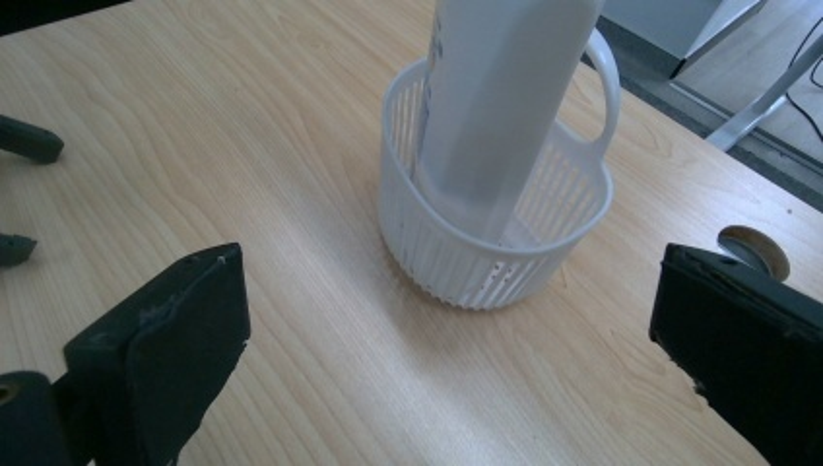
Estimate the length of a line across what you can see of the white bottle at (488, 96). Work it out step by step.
Real span ≈ 5.1 cm
Opposite edges: (428, 71), (549, 123)
Apparent span = √((549 - 428)² + (123 - 71)²) = 132 px
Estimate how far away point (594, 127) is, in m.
0.36
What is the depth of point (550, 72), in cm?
13.1
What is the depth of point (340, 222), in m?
0.29
